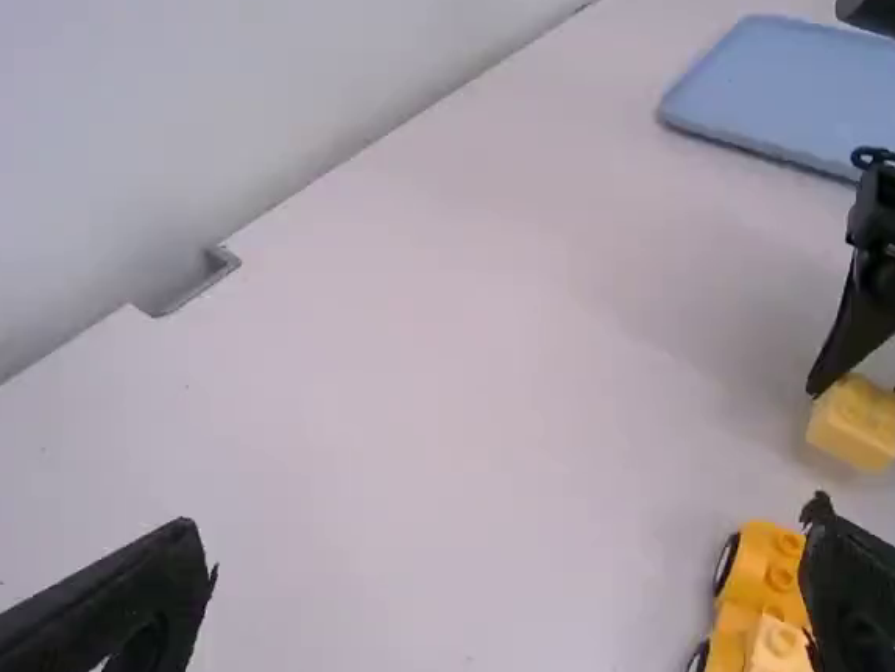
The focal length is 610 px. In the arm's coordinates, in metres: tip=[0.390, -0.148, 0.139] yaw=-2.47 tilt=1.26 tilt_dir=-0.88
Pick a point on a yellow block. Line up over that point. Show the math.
Yellow block: at (858, 424)
Where the gripper would land: below the picture
Offset right in the picture ≈ 0.153 m
Offset up in the picture ≈ 0.121 m
Picture right, in the arm's axes = (cos(yaw), sin(yaw)) = (cos(-2.47), sin(-2.47)) = (-0.783, -0.622)
Picture up, in the arm's axes = (-sin(yaw), cos(yaw)) = (0.622, -0.783)
Move = offset right × picture right + offset up × picture up = 0.153 × (-0.783, -0.622) + 0.121 × (0.622, -0.783) = (-0.045, -0.190) m
Goal = tip + move = (0.390, -0.148) + (-0.045, -0.190) = (0.345, -0.338) m
Distance to move = √((-0.045)² + (-0.190)²) = 0.195 m
Lined up already (within 0.02 m)? 0.195 ≥ 0.02, so no
